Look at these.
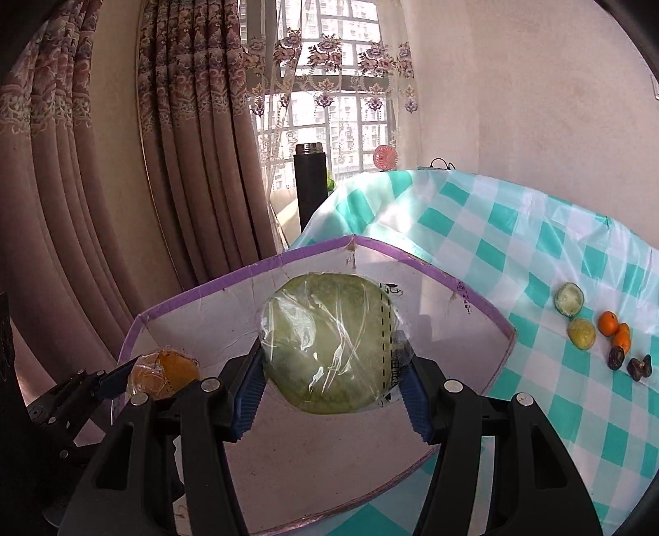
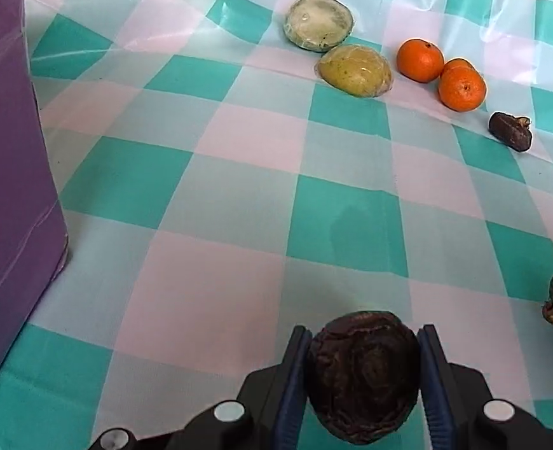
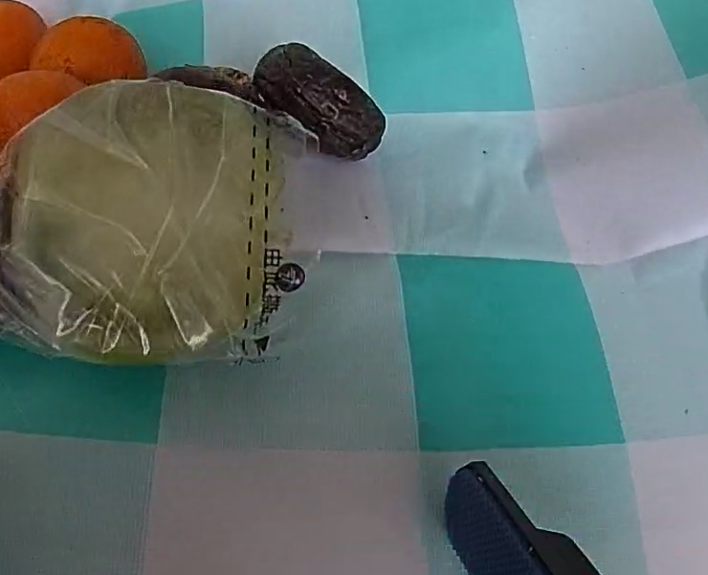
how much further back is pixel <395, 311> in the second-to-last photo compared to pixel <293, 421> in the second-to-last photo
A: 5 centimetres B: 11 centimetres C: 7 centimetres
C: 7 centimetres
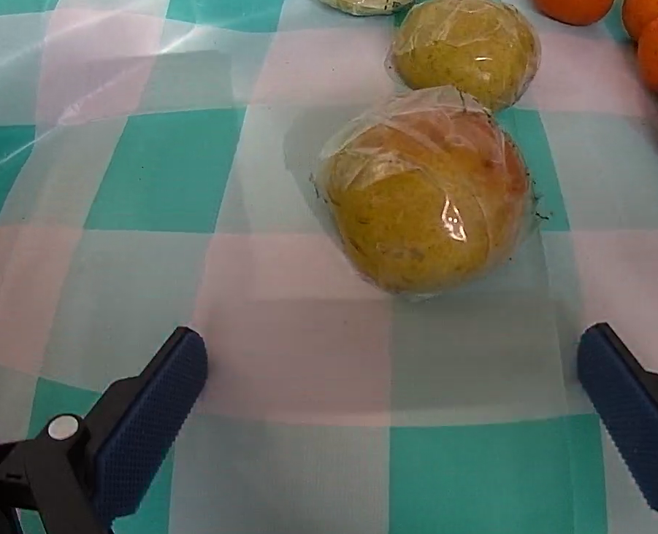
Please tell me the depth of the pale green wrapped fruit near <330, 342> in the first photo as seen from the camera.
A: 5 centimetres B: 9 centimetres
B: 9 centimetres
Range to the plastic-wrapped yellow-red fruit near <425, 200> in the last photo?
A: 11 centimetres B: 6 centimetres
A: 11 centimetres
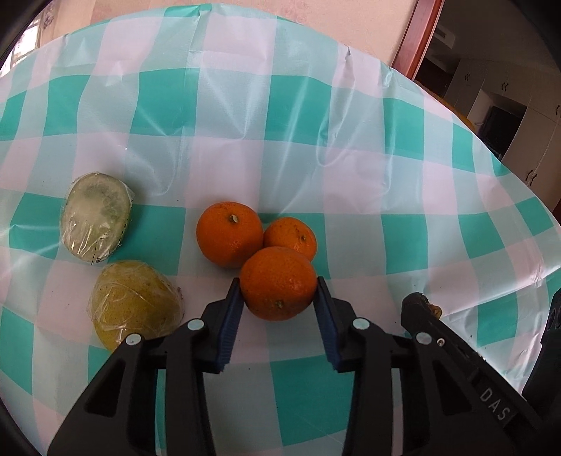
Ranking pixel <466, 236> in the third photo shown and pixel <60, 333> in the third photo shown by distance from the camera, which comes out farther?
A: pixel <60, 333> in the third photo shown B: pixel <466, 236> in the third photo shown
B: pixel <466, 236> in the third photo shown
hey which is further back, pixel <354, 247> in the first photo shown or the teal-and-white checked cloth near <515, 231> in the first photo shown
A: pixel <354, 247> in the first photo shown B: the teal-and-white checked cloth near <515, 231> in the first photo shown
B: the teal-and-white checked cloth near <515, 231> in the first photo shown
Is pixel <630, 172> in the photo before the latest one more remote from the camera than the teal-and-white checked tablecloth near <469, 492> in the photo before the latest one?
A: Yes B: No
A: Yes
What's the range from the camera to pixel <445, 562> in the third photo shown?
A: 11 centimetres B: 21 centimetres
A: 11 centimetres
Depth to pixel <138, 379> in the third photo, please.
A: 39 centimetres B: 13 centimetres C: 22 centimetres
B: 13 centimetres
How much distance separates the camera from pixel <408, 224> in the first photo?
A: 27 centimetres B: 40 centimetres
B: 40 centimetres
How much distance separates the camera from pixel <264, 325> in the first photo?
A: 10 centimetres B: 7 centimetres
A: 10 centimetres
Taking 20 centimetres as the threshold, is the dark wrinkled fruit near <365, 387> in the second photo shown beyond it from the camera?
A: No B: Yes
A: No
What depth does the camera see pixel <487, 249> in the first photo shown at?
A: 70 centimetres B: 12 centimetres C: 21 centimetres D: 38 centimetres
D: 38 centimetres
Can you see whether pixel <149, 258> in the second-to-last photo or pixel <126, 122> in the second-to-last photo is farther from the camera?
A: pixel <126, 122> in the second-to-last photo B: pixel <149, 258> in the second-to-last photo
A: pixel <126, 122> in the second-to-last photo
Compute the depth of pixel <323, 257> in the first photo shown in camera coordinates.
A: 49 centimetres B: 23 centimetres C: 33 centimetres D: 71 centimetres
C: 33 centimetres
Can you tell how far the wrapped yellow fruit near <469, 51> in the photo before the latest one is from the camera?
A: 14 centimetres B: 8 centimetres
A: 14 centimetres
